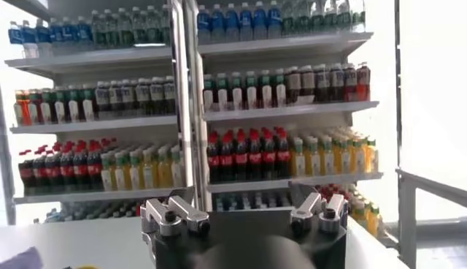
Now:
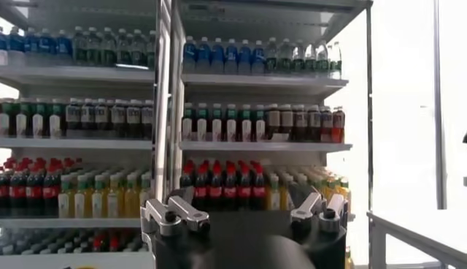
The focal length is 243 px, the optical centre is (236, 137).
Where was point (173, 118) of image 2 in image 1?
[194, 91]
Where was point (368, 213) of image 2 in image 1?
[397, 170]
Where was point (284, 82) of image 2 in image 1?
[303, 43]
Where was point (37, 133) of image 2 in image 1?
[75, 118]
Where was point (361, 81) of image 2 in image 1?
[388, 31]
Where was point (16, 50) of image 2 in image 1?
[44, 41]
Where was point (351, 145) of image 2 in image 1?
[377, 102]
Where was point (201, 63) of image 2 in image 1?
[216, 32]
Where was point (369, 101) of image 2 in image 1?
[397, 53]
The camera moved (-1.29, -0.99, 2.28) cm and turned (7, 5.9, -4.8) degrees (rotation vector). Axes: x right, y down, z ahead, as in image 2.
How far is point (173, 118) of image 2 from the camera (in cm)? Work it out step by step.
Match in image 1: (194, 91)
Lens distortion: small
Without the rotation = (194, 91) rotated by (-7, -5.9, 4.8) degrees = (171, 116)
Disparity in x = 171 - 173 = -2 px, too small to triangulate
Depth by eye ≈ 112.6 cm
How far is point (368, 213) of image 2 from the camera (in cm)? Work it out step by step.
Match in image 1: (397, 170)
Lens distortion: small
Without the rotation = (397, 170) rotated by (-7, -5.9, 4.8) degrees = (363, 210)
Disparity in x = 363 - 368 = -5 px, too small to triangulate
Depth by eye ≈ 104.6 cm
